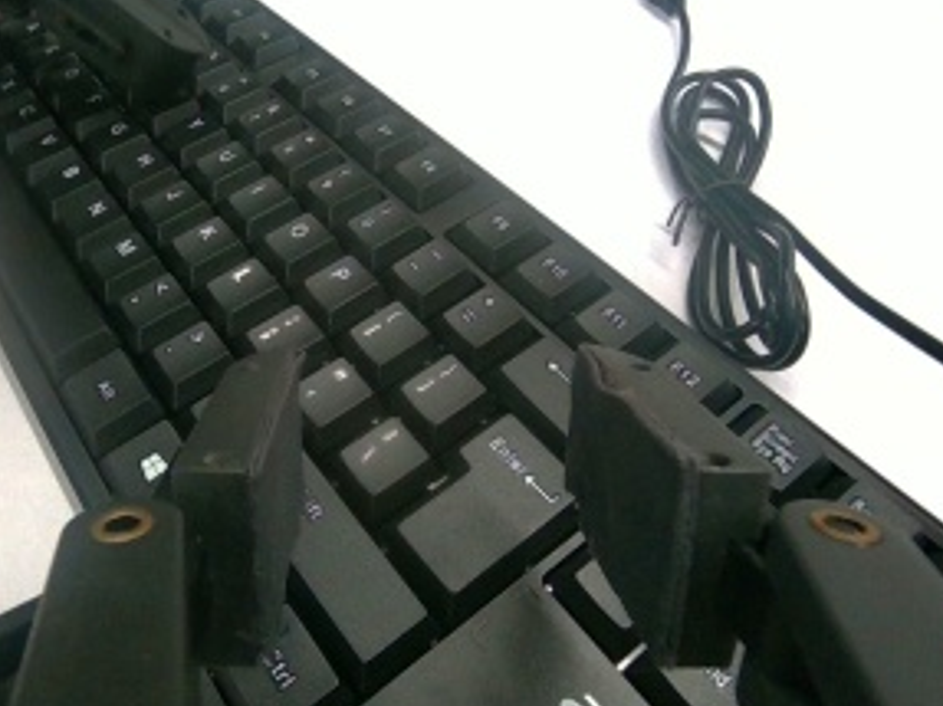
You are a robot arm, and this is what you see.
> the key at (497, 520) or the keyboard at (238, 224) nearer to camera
The key is in front.
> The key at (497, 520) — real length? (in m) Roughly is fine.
I'd guess 0.04 meters.
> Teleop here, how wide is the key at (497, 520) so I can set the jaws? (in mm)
Just about 19 millimeters.
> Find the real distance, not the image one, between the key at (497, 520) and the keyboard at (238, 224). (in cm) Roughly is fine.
roughly 10 centimeters
